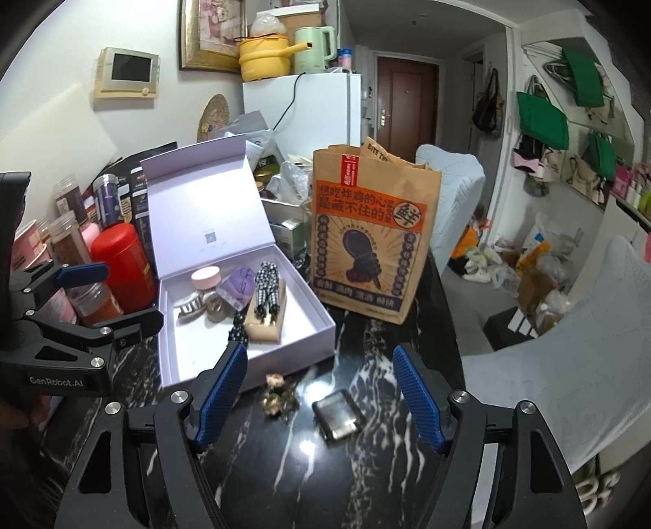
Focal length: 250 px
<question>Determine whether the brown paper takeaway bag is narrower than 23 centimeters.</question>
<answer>yes</answer>
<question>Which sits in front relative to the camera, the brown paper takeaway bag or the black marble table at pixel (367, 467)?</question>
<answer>the black marble table</answer>
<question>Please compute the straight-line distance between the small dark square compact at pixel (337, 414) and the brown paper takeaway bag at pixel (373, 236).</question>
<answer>21.5 centimeters</answer>
